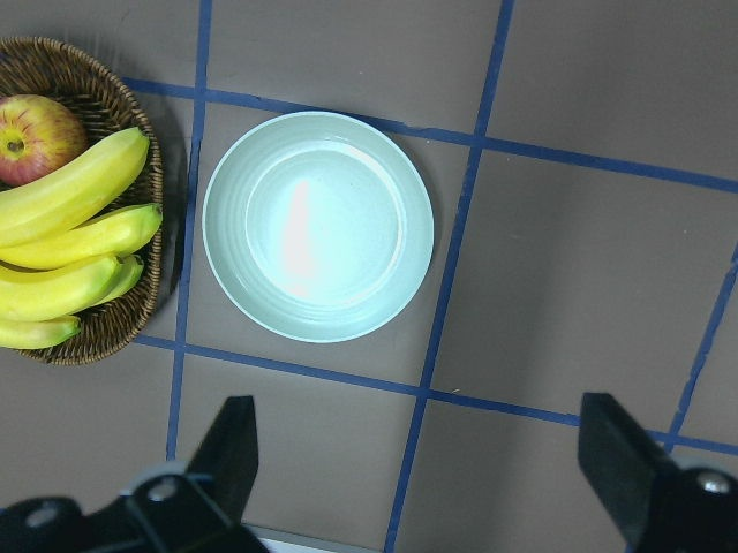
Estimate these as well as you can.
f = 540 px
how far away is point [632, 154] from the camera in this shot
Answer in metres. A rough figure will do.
0.44 metres
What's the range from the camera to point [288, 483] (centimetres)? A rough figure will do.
55 centimetres
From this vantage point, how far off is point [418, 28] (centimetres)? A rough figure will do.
43 centimetres
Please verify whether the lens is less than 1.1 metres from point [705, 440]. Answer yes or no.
Yes
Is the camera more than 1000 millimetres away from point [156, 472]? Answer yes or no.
No
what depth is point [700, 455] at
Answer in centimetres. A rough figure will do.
51 centimetres
